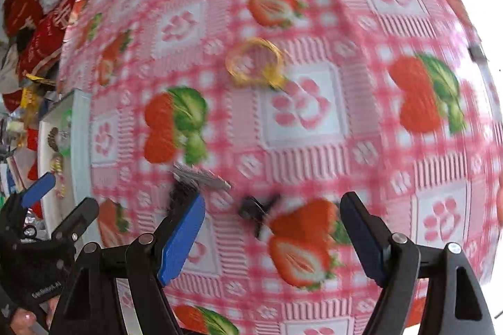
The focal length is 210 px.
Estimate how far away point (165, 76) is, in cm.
20.9
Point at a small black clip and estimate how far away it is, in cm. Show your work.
Position in the image: (251, 209)
Edge pixels: (241, 202), (266, 215)
Size in the image = sqrt((266 - 241)^2 + (215 - 202)^2) = 28 px
Physical size: about 2.4 cm
Distance = focal length * physical size / size in the image = 210 * 2.4 / 28 = 18.0 cm
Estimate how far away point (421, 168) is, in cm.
15.1
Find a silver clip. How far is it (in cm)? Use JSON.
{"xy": [195, 176], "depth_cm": 18.5}
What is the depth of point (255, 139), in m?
0.18
